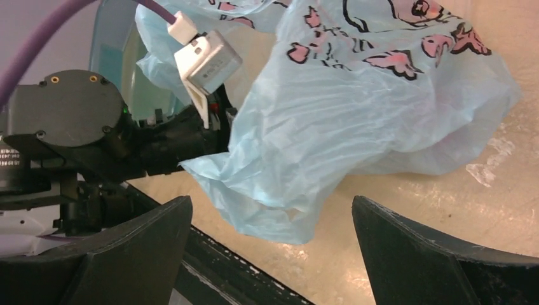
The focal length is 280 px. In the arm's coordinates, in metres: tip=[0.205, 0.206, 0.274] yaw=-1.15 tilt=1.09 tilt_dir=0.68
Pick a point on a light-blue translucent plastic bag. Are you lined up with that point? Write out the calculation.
Light-blue translucent plastic bag: pixel (382, 96)
Spot straight below the gripper: (313, 209)
Error right in the picture ≈ 0.057 m
Error up in the picture ≈ 0.086 m
Picture right, in the arm's axes = (cos(yaw), sin(yaw)) = (cos(-1.15), sin(-1.15)) = (0.408, -0.913)
Picture up, in the arm's axes = (-sin(yaw), cos(yaw)) = (0.913, 0.408)
Move = error right × picture right + error up × picture up = 0.057 × (0.408, -0.913) + 0.086 × (0.913, 0.408) = (0.102, -0.017) m
New position = tip + move = (0.205, 0.206) + (0.102, -0.017) = (0.307, 0.189) m
Distance to move = √(0.102² + (-0.017)²) = 0.103 m
Lined up (within 0.02 m)? 0.103 ≥ 0.02, so no
